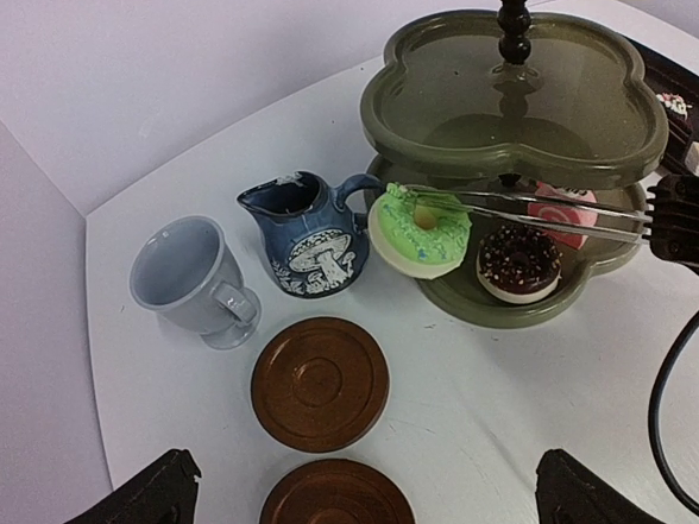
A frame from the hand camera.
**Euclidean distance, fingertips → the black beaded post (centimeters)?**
Approximately 27.6 cm.

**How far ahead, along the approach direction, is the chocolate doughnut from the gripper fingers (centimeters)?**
21.1 cm forward.

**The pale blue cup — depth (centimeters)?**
I'd estimate 32.2 cm.

